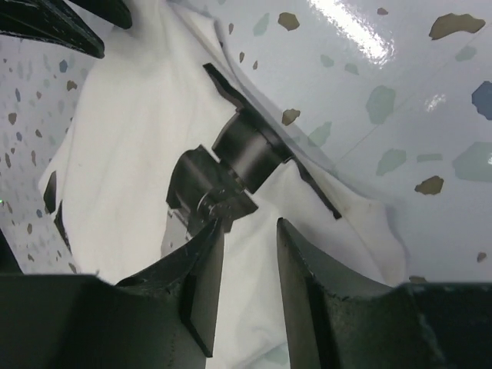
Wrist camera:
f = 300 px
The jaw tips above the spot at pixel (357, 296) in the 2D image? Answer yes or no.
yes
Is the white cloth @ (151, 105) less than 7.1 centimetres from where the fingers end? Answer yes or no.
no
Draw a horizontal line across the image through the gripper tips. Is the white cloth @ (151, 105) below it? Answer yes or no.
no
